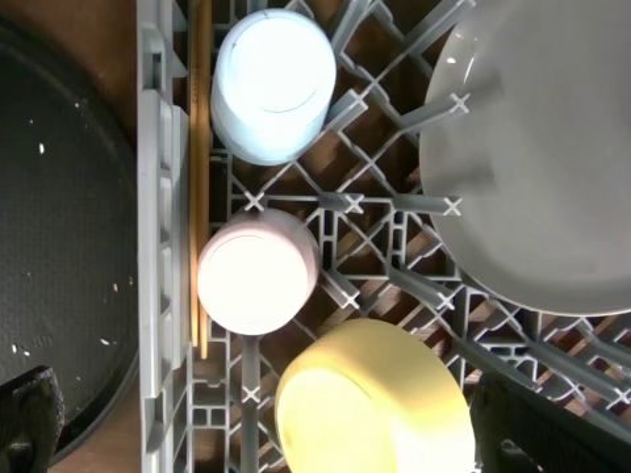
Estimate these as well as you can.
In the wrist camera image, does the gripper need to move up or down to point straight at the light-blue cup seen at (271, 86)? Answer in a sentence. Aiming the end effector at the light-blue cup seen at (271, 86) requires, in the camera image, a move up.
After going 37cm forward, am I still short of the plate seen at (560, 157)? no
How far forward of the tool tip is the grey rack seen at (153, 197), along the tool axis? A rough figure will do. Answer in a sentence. The gripper's remaining advance to be level with the grey rack seen at (153, 197) is 13cm.
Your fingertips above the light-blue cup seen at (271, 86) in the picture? No.
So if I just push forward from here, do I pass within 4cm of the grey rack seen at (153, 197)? no
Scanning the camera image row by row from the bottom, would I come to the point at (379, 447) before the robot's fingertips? Yes.
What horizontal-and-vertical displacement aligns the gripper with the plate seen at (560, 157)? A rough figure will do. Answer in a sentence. In the wrist camera view, aligning the jaws with the plate seen at (560, 157) takes a move of 16cm to the right and 2cm up.
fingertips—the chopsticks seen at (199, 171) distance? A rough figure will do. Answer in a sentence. The straight-line distance between the gripper tips and the chopsticks seen at (199, 171) is 21cm.
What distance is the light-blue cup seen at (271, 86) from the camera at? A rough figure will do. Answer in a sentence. From the viewpoint of this photo, the light-blue cup seen at (271, 86) is 20cm away.
